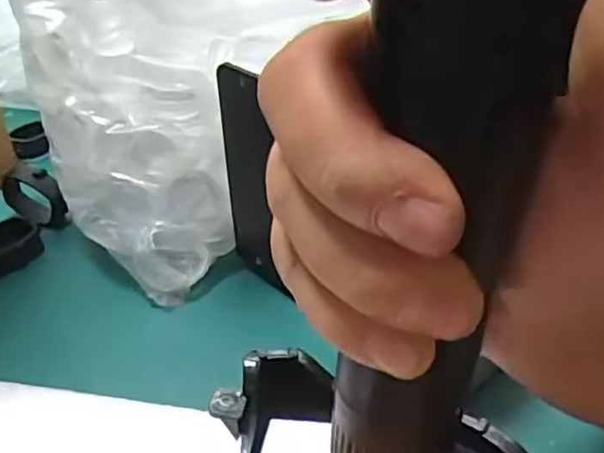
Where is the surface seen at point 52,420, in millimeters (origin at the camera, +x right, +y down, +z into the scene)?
(-130, 101, 336)

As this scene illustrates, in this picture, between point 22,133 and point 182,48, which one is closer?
point 182,48

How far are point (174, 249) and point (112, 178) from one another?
60 millimetres

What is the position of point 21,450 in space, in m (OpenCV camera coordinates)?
(-0.142, 0.114, 0.325)

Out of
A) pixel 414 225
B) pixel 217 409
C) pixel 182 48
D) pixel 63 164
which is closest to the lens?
pixel 414 225

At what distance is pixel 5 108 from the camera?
2.143 feet

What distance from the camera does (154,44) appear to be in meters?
0.392

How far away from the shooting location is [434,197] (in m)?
0.117

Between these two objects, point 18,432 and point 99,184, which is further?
point 99,184

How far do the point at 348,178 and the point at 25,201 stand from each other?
0.440 m

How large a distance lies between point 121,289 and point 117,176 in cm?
7.6

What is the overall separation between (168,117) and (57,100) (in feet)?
0.265

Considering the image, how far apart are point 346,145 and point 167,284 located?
317 mm

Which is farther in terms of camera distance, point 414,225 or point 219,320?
point 219,320

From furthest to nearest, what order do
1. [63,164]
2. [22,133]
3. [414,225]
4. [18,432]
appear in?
1. [22,133]
2. [63,164]
3. [18,432]
4. [414,225]

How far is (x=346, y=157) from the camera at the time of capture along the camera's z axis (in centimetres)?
11.7

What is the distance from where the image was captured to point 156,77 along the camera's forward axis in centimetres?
39.2

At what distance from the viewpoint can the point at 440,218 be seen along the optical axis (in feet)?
0.386

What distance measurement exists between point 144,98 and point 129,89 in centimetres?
1.0

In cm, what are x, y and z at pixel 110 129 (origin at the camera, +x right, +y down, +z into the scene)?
(-11.9, -6.0, 40.2)

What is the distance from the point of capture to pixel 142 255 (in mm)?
406

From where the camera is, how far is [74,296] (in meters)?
0.445

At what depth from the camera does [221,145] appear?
420 mm
